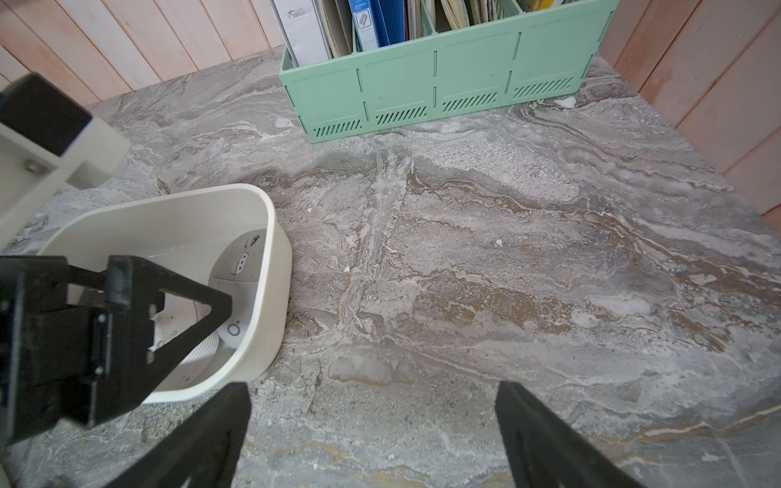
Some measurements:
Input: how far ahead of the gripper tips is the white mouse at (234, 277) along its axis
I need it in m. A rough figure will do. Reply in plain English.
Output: Projected onto the approach axis, the distance from the fingertips to the white mouse at (234, 277) comes to 0.14m.
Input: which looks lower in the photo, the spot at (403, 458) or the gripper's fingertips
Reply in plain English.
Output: The spot at (403, 458) is lower in the photo.
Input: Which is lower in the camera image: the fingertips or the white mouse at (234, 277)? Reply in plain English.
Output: The fingertips are lower in the camera image.
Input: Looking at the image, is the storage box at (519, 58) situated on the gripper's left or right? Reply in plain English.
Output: For alignment with the storage box at (519, 58), the direction of travel is right.
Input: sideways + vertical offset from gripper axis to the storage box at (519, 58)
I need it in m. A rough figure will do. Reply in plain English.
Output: The alignment correction needed for the storage box at (519, 58) in gripper coordinates is 0.15m to the right and 0.12m up.
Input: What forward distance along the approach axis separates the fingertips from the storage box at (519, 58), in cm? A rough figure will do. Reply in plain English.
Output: The forward distance from the fingertips along the tool axis to the storage box at (519, 58) is 27cm.
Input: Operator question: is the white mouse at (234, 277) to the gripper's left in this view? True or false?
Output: true
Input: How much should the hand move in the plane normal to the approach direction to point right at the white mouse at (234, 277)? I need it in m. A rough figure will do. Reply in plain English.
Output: The alignment correction needed for the white mouse at (234, 277) in the gripper frame is 0.12m to the left and 0.05m down.
